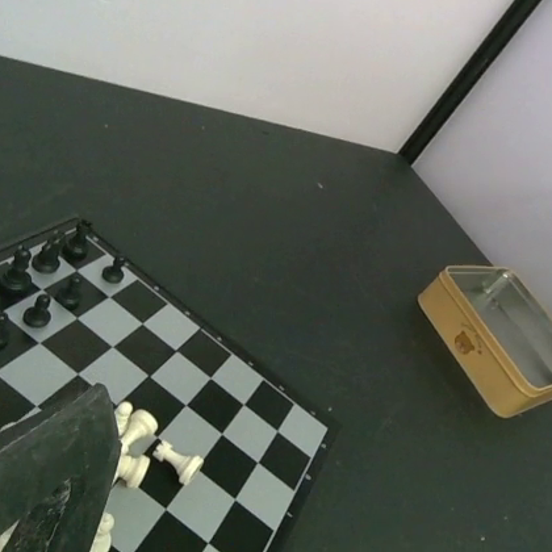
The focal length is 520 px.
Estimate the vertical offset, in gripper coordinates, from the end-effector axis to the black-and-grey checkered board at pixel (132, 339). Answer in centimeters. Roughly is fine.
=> down: 15 cm
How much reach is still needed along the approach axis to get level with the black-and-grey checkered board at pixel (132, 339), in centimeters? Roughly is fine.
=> 23 cm
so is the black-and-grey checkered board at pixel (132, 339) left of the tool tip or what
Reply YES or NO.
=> YES
